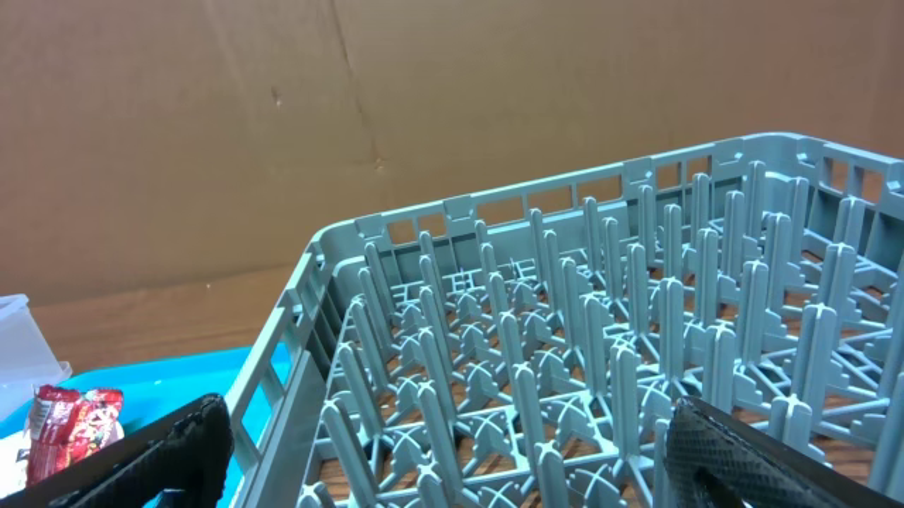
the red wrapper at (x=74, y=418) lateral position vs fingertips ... 301 mm to the left
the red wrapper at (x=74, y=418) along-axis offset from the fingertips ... 201 mm
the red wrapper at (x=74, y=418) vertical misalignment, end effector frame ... 201 mm down
